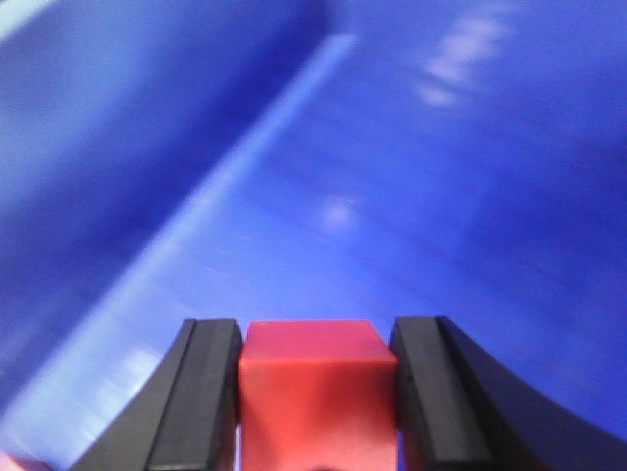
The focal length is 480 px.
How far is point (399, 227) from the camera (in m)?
0.367
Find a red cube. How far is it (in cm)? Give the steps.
Position in the image: (316, 378)
Opposite edges: (241, 395), (394, 395)
Size in the image = 394 − 241 = 153 px
Physical size ≈ 3.3 cm
Distance from the camera = focal length × physical size ÷ size in the image = 480 × 3.3 ÷ 153 = 10.4 cm
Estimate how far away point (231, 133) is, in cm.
39.9
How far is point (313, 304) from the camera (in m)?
0.337
